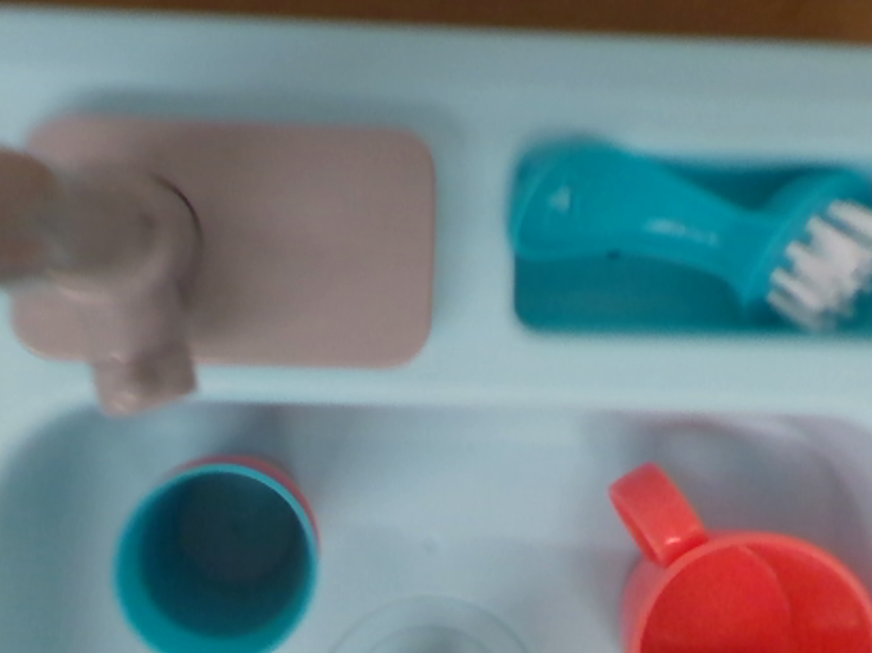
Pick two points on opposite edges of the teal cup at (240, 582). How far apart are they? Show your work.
Physical size ≈ 4.1 cm
Endpoints: (152, 494), (290, 632)
Size in the image = √((290 - 152)² + (632 - 494)²) = 195 px
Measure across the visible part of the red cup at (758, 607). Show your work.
Physical size ≈ 5.5 cm
Endpoints: (622, 618), (870, 599)
Size in the image = √((870 - 622)² + (618 - 599)²) = 249 px
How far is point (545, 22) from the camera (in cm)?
38.0
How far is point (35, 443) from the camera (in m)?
0.278
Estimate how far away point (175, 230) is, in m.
0.226
